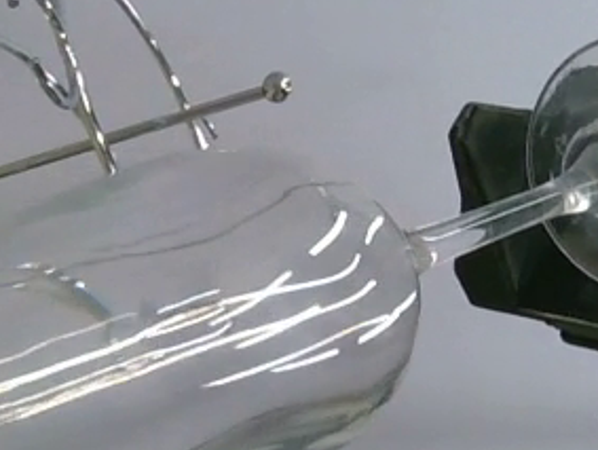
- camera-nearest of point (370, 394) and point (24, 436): point (24, 436)
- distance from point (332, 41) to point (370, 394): 49.2 centimeters
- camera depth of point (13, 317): 12.2 centimeters
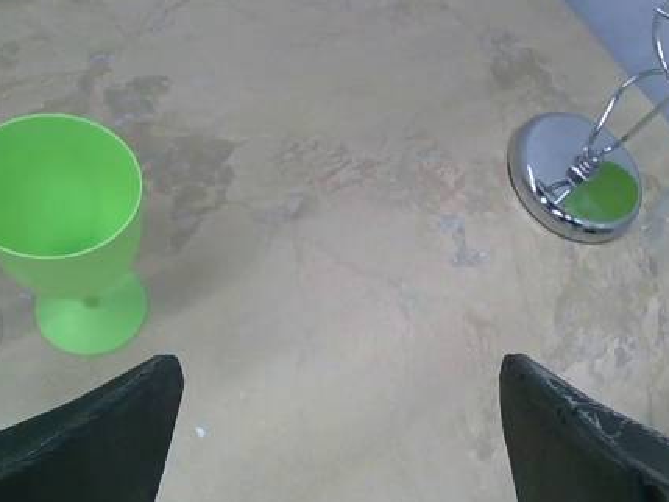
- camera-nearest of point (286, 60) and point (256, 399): point (256, 399)
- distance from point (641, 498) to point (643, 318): 55.1 centimeters
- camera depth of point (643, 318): 55.7 centimeters
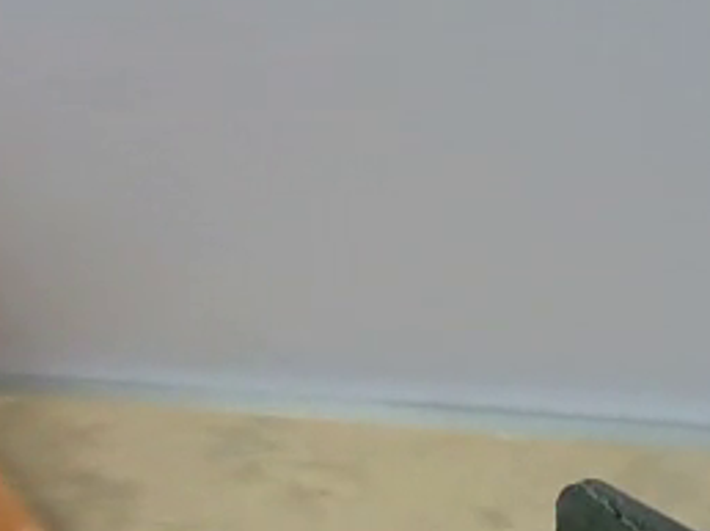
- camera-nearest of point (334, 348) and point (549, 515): point (549, 515)
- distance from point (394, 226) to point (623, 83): 17.2 centimeters
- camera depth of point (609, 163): 62.7 centimeters
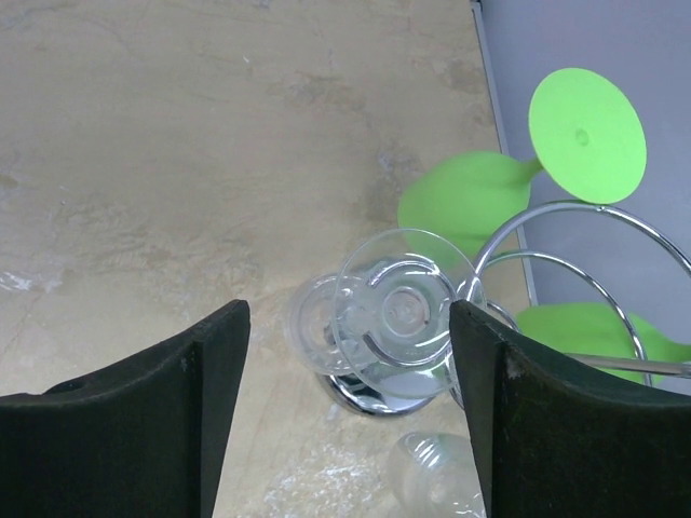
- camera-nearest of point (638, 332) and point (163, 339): point (638, 332)
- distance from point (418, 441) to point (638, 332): 16.9 centimeters
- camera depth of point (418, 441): 32.1 centimeters
